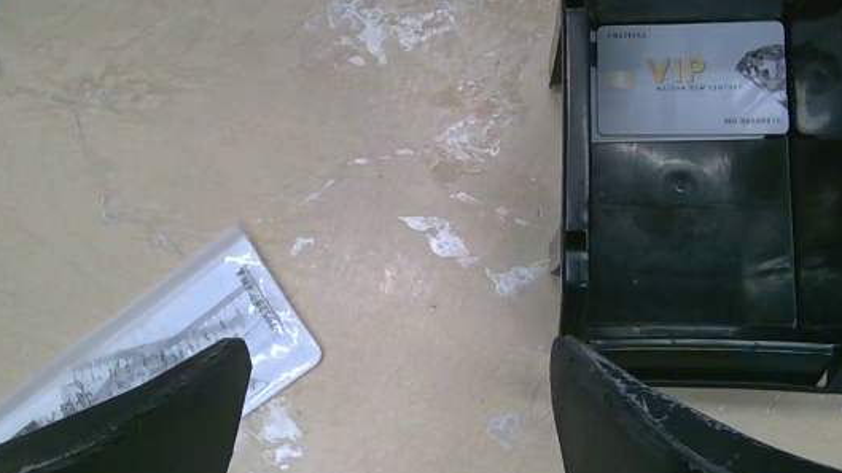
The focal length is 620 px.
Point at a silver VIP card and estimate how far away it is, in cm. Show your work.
Location: (672, 82)
Opposite edges: (687, 25), (691, 138)
Size in pixels = sqrt((691 - 687)^2 + (138 - 25)^2) = 113 px
Real size ≈ 5.4 cm
Distance = focal length * real size / size in pixels = 620 * 5.4 / 113 = 29.6 cm
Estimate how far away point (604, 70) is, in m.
0.294
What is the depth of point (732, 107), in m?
0.285
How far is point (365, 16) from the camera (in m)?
0.320
